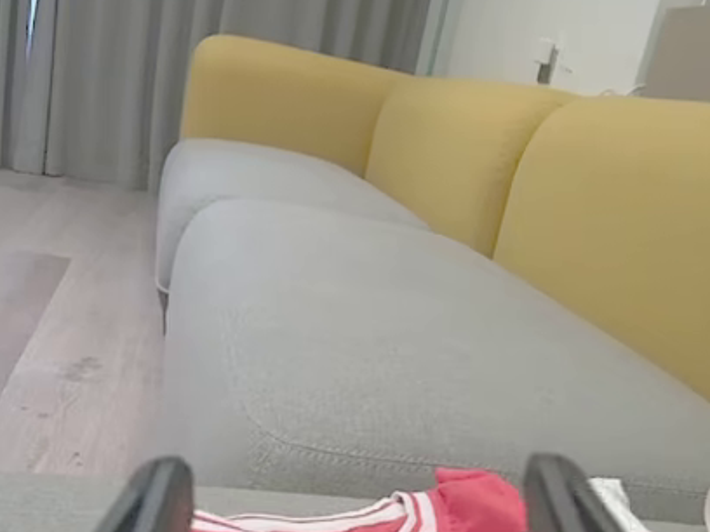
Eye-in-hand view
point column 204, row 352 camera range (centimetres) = 83.2
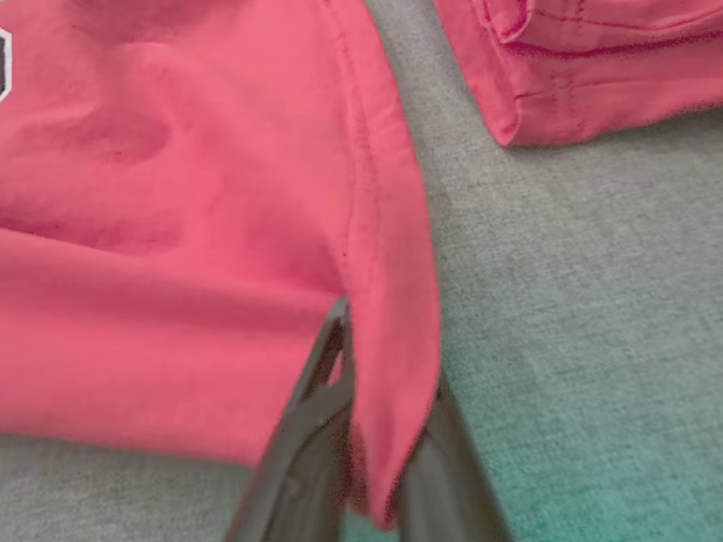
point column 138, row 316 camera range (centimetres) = 13.4
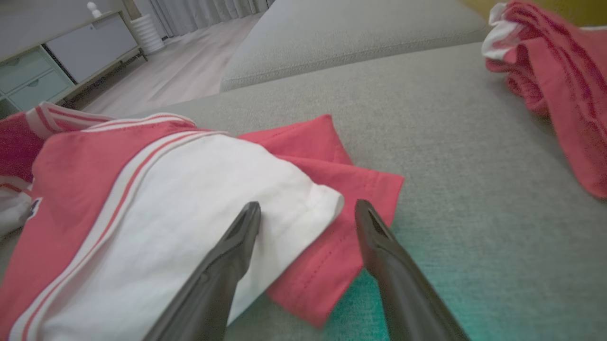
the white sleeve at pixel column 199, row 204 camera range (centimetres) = 11.8
